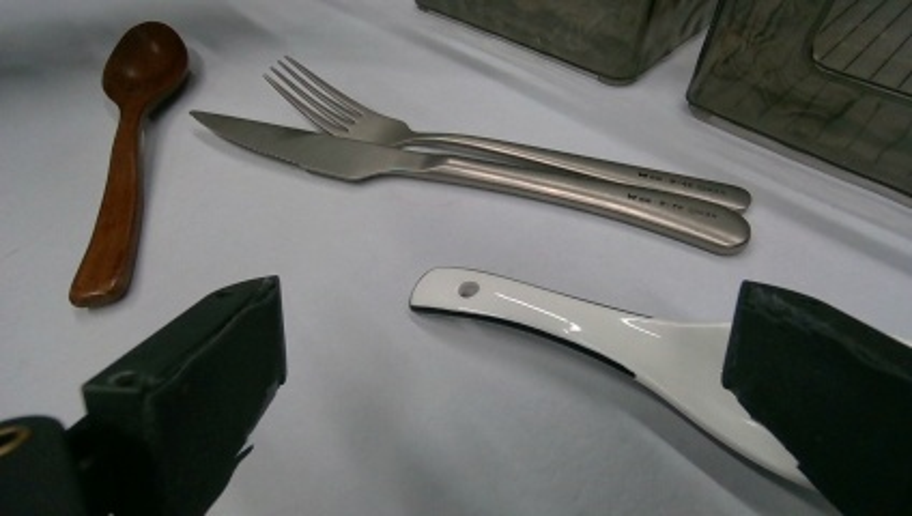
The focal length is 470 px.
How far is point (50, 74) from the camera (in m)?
0.265
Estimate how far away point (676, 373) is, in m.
0.119
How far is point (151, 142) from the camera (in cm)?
21.3
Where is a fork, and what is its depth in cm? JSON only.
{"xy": [323, 104], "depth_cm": 21.5}
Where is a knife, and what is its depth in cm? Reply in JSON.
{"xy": [689, 220], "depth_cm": 15.2}
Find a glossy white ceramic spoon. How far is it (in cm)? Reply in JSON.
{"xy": [670, 351], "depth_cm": 12.2}
